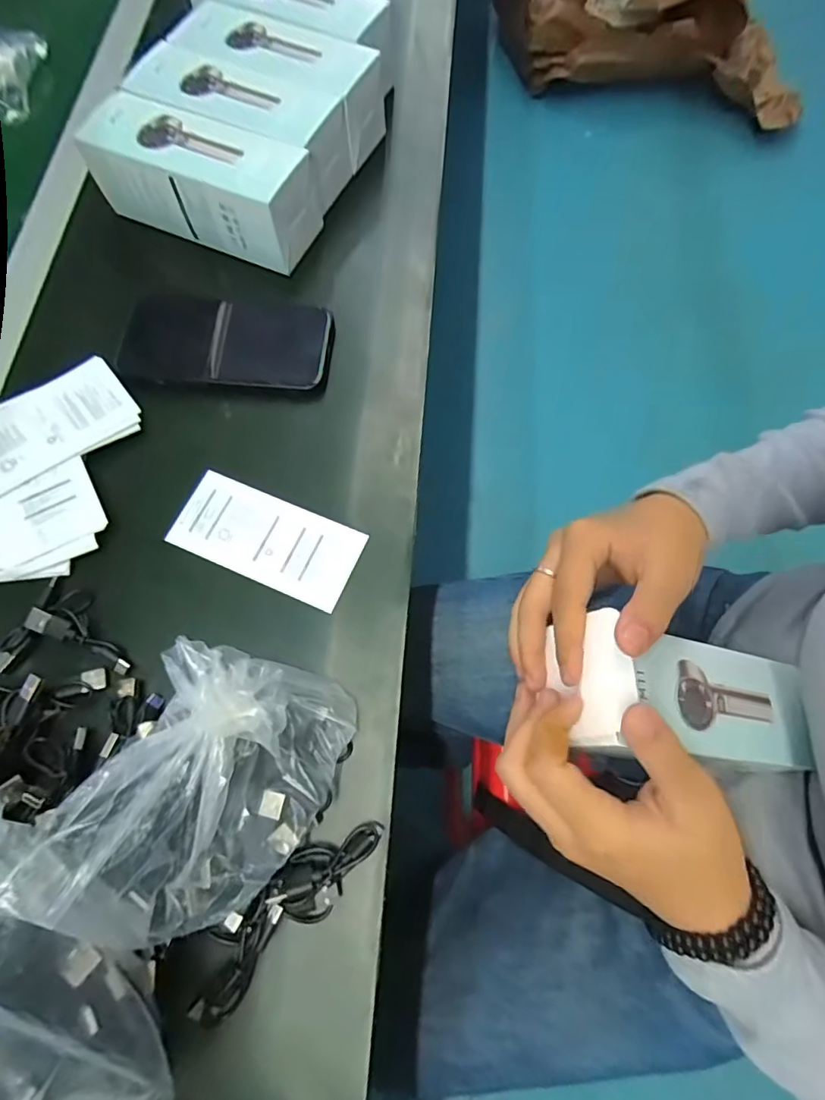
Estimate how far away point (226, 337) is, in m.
0.367
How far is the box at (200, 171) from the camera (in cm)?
39.2
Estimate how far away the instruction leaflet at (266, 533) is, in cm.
33.2
